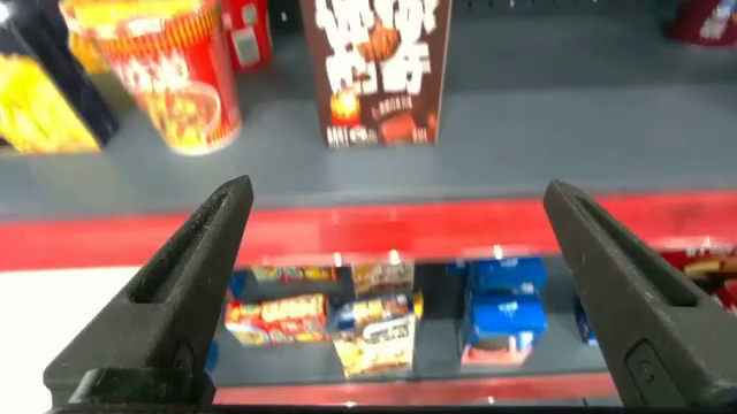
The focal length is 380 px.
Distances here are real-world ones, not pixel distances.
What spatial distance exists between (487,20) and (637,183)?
0.916 ft

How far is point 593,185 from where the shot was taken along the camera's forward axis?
0.27 meters

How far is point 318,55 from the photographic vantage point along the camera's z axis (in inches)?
9.69

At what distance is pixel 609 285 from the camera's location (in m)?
0.09

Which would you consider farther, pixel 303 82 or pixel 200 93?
pixel 303 82

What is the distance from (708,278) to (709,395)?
745 millimetres

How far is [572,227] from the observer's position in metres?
0.11

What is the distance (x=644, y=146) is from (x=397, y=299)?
1.022 feet

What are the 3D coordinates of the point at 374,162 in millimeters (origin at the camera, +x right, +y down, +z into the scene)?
(2, -39, 290)

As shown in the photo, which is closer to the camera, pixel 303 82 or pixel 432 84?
pixel 432 84

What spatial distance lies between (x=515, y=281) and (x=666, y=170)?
0.954 ft

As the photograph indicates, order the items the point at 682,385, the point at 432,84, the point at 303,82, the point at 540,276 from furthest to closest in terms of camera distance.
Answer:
the point at 540,276
the point at 303,82
the point at 432,84
the point at 682,385

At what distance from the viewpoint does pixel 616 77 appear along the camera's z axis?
0.36 m

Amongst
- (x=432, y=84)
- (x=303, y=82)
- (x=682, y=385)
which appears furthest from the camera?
(x=303, y=82)

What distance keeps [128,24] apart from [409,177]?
199 millimetres

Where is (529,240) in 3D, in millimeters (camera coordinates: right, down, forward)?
(112, 19, 278)

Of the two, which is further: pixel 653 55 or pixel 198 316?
pixel 653 55

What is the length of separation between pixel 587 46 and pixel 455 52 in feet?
0.45

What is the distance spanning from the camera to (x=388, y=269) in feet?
1.99

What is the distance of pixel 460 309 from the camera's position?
63.9 cm

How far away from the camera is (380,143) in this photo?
0.981 ft

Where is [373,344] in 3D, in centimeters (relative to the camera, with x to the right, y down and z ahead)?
(0.1, 16.5, 49.0)

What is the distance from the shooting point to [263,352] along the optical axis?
588 mm
